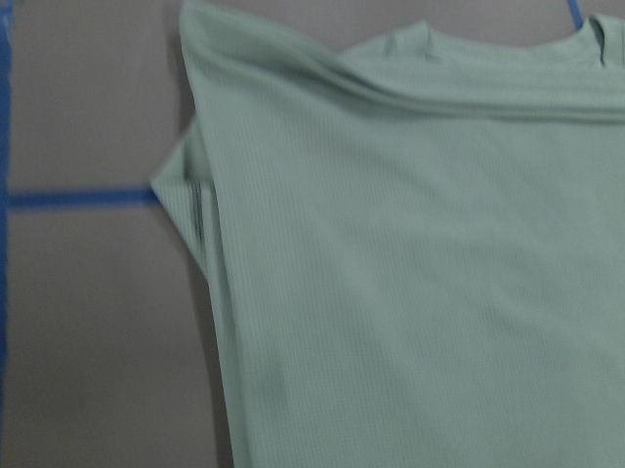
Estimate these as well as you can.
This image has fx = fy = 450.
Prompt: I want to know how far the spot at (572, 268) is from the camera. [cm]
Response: 29.2 cm

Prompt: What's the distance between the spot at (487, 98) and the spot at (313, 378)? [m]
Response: 0.211 m

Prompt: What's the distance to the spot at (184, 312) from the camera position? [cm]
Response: 22.5 cm

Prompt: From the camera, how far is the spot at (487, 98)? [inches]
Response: 11.8 in

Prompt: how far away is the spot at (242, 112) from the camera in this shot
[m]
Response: 0.252 m

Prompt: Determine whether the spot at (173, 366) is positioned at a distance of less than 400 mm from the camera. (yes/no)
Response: yes

